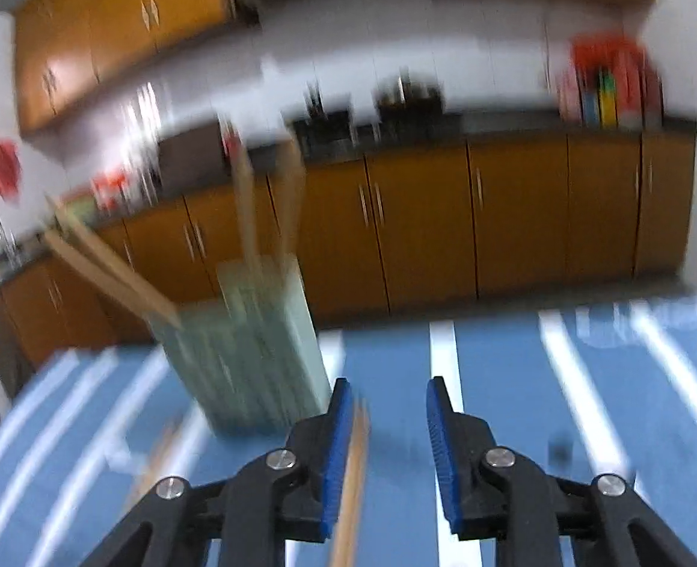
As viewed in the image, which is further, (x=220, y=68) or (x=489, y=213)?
(x=220, y=68)

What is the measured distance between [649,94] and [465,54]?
95.1 centimetres

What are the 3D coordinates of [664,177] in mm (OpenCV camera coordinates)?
(1360, -492, 1129)

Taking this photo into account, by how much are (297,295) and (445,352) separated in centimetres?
18.7

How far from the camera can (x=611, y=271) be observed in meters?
1.364

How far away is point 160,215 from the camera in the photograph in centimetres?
143.7

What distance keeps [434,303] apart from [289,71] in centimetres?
135.3

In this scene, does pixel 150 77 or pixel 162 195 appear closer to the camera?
pixel 162 195

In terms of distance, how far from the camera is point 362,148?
1279 millimetres

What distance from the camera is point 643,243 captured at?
1278mm

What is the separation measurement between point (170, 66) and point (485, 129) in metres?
1.710

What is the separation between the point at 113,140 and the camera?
1863 millimetres

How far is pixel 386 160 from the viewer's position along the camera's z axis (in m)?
1.284

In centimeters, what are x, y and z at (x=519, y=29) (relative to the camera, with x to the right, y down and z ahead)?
(83.2, -132.9, 142.2)

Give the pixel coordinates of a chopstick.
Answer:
[348,508]

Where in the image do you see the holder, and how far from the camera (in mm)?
[252, 359], 281 mm

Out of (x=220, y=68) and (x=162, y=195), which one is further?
(x=220, y=68)

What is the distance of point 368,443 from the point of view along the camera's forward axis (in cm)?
29.4

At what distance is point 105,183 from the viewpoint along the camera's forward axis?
1843mm
